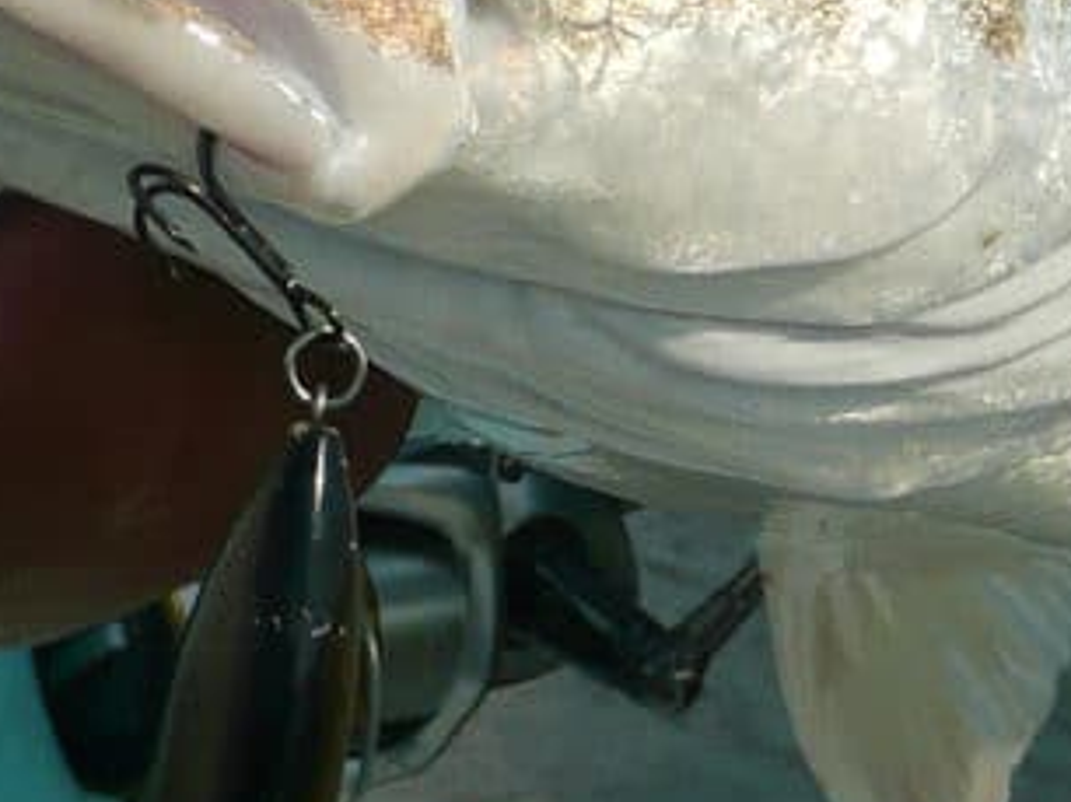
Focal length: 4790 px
[request] Estimate how far from the lens the fishing reel seen at column 439, row 618 is. I need it in centimeters. Number only.
[reply] 68.1
